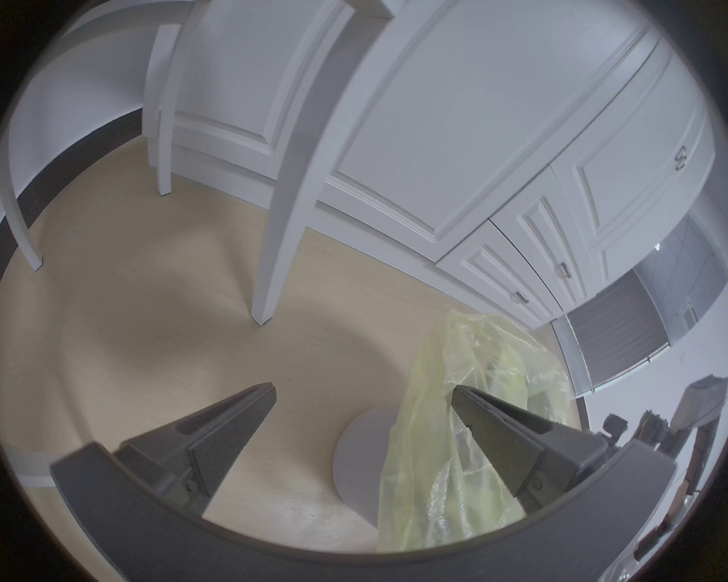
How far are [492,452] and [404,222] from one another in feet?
1.40

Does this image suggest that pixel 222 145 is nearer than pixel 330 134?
No

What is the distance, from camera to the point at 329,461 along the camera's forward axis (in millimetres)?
223

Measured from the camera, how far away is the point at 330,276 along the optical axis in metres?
0.41

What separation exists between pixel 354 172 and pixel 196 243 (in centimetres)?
31.8

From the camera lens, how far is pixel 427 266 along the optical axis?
21.02 inches

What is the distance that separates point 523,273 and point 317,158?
2.163 feet

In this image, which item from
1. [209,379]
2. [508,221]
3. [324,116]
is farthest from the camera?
[508,221]

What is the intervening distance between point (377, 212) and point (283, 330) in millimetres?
297

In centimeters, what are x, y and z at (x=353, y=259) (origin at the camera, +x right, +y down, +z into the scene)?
(-2.7, -8.1, 47.9)

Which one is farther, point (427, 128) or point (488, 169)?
point (488, 169)

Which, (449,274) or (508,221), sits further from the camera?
(449,274)

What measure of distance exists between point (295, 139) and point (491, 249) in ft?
1.69

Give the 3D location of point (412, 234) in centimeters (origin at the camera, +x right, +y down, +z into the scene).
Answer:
(11.3, -13.3, 44.0)

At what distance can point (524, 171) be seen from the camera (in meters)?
0.28

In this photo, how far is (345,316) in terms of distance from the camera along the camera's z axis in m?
0.38

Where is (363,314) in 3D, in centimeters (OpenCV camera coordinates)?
(-0.2, 4.6, 40.6)

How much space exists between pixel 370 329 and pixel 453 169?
351 mm

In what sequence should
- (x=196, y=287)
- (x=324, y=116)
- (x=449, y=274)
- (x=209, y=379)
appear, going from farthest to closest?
(x=449, y=274)
(x=196, y=287)
(x=209, y=379)
(x=324, y=116)

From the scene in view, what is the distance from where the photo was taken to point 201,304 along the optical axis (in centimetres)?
24.4

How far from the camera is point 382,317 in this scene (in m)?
0.43

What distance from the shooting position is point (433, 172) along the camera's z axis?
321mm

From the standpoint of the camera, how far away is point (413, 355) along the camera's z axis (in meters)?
0.42
